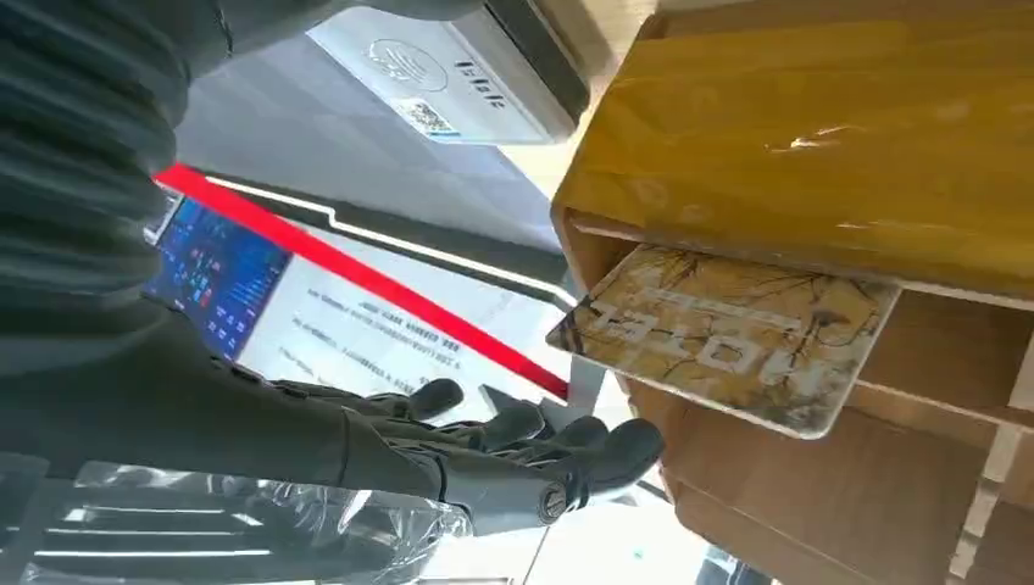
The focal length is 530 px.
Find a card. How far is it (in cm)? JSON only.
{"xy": [732, 332], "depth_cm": 9.5}
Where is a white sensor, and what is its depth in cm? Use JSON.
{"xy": [457, 74], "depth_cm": 17.6}
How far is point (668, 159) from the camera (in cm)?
12.8
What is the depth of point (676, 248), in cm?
12.2
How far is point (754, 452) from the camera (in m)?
0.203
